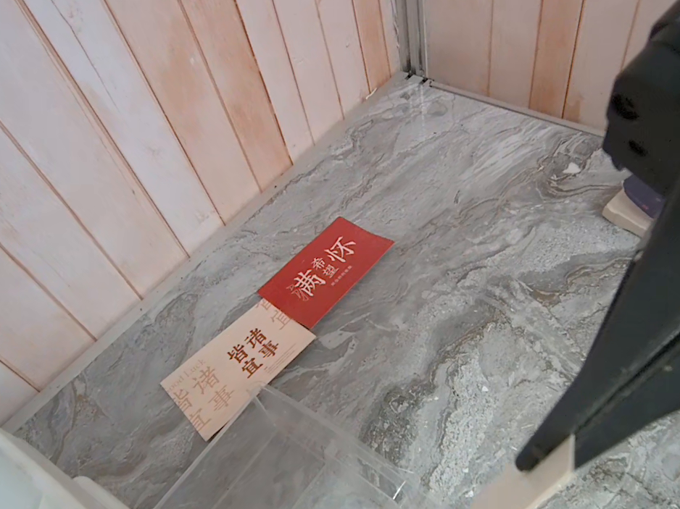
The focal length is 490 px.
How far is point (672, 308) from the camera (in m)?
0.096
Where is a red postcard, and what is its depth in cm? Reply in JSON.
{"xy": [315, 279], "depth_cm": 54.5}
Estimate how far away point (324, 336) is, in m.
0.502
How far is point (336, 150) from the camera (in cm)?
67.1
